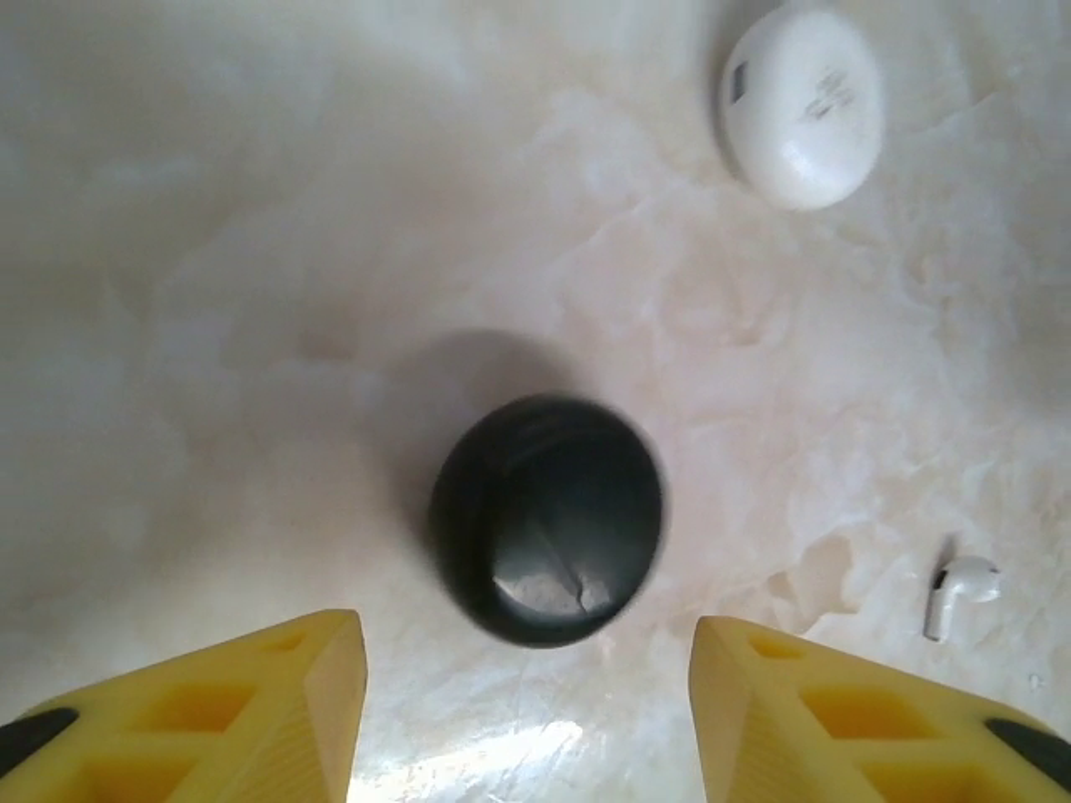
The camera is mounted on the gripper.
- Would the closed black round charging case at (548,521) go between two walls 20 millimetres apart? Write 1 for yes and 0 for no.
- 0
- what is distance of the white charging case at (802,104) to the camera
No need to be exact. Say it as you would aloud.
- One hundred fifty-four millimetres.
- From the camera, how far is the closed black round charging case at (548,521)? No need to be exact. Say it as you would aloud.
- One hundred twenty millimetres.
